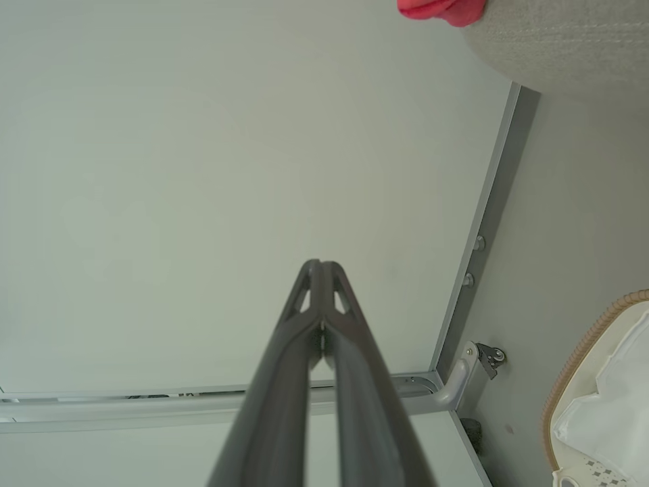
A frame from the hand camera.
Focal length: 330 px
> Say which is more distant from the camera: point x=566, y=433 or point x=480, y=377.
Point x=480, y=377.
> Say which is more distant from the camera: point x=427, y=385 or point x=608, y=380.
Point x=427, y=385.
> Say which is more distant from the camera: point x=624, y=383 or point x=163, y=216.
Point x=163, y=216.
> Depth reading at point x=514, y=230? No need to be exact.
29 in.
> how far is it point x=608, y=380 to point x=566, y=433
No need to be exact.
4 in.
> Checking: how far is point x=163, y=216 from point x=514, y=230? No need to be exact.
29 in.
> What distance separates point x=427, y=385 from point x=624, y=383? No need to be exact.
24 in.
